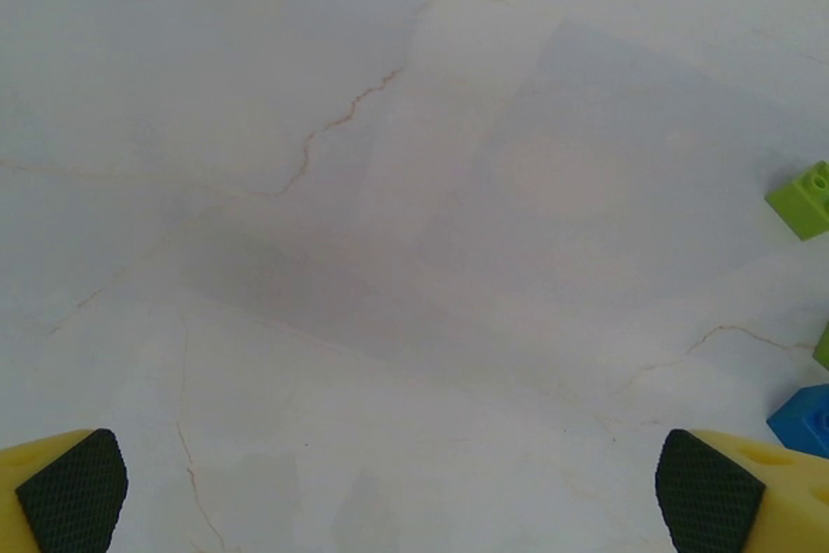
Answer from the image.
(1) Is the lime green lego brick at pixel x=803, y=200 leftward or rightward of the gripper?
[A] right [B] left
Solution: A
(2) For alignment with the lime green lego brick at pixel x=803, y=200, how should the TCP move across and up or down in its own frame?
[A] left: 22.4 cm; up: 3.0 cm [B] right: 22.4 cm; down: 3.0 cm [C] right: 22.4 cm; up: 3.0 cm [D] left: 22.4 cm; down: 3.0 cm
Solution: B
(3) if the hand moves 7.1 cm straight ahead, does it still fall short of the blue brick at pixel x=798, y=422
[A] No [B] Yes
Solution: B
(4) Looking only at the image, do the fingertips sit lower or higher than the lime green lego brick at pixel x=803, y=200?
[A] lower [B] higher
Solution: A
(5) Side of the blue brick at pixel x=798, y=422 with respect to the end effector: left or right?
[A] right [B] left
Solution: A
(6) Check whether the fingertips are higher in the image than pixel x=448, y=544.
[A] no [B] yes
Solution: B
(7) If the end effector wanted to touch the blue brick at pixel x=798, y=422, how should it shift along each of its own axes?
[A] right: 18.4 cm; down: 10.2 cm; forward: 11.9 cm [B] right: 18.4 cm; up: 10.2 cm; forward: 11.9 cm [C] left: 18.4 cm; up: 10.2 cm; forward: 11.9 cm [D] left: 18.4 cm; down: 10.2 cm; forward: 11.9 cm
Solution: A
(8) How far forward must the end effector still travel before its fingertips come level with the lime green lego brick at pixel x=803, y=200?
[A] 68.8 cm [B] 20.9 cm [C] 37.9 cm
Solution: B
